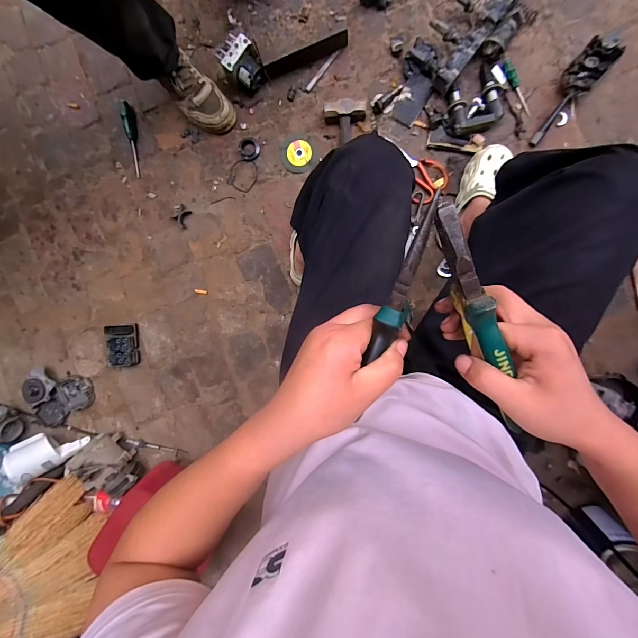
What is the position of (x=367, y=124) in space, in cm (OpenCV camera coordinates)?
(12.4, -50.0, 84.2)

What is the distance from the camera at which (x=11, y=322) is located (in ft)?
3.248

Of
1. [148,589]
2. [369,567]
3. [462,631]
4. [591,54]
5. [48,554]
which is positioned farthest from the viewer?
[48,554]

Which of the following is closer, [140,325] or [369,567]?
[369,567]

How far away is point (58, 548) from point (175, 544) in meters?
0.991

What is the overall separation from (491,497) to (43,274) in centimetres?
122.6

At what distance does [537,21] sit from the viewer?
2.511 ft

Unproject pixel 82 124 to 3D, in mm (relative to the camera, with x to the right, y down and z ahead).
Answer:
(-647, -531, 898)

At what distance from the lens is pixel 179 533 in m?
0.277

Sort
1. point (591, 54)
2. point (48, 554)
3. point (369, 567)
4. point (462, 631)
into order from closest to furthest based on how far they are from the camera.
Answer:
1. point (462, 631)
2. point (369, 567)
3. point (591, 54)
4. point (48, 554)

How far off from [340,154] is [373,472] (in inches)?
14.77

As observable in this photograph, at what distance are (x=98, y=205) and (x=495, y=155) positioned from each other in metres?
1.050

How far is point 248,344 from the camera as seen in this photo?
3.103 ft

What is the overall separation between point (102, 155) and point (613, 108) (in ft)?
4.308

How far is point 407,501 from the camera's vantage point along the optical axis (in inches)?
9.71

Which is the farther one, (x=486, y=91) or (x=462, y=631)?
(x=486, y=91)

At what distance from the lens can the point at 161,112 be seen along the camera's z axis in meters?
0.896

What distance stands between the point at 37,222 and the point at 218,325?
610mm

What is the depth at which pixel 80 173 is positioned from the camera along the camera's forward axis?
0.926 m

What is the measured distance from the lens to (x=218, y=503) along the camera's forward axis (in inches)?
10.68

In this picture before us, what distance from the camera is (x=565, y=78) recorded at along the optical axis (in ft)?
2.442

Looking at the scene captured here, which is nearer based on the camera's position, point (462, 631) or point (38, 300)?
point (462, 631)

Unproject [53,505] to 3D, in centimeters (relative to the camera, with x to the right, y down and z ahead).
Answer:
(-77.3, 54.2, 95.5)
